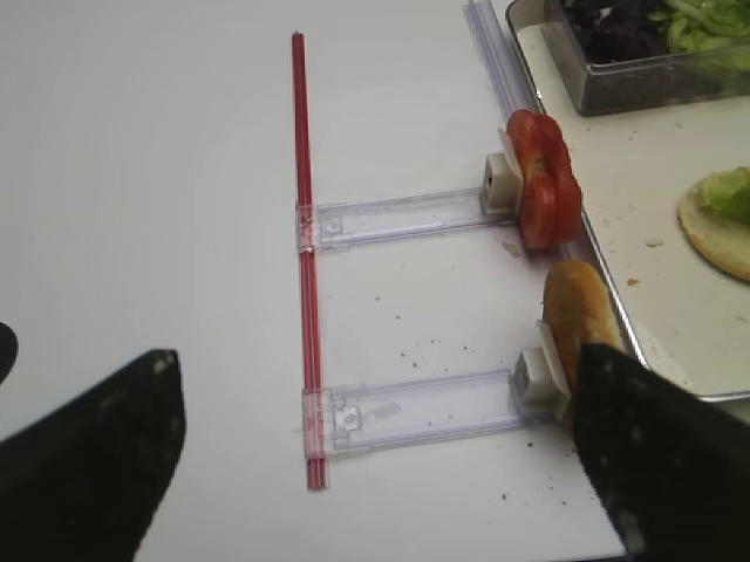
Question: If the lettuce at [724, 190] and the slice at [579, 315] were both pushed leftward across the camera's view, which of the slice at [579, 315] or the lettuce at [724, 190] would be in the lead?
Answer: The slice.

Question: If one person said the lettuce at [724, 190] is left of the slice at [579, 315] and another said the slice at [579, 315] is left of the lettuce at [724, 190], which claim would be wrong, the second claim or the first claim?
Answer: The first claim.

